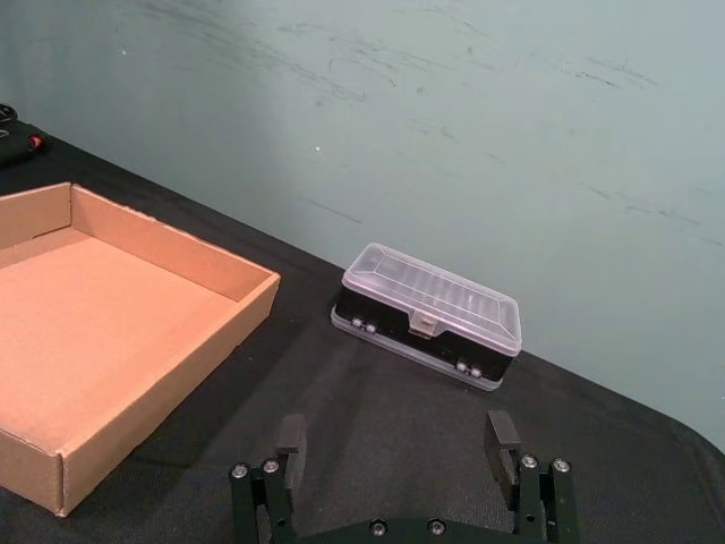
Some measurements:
camera to the spot at pixel <692, 337> distance pls
A rough figure will do.
Answer:
635 millimeters
ok so the spot at pixel <596, 205> and the black case at <429, 317>, which one is further away from the camera in this shot
Answer:
the spot at pixel <596, 205>
I'd like to know which is nearer the camera: the spot at pixel <34, 255> or the spot at pixel <116, 388>.
Answer:
the spot at pixel <116, 388>
So is the spot at pixel <280, 130> further from the camera than 500 millimeters, would you say?
Answer:
yes
How far from the spot at pixel <596, 205> is the black case at <429, 317>? A rough figure will do.
Answer:
398 millimeters
As seen in the photo, which lies farther from the camera: the spot at pixel <687, 353> or the spot at pixel <665, 101>?
Answer:
the spot at pixel <687, 353>
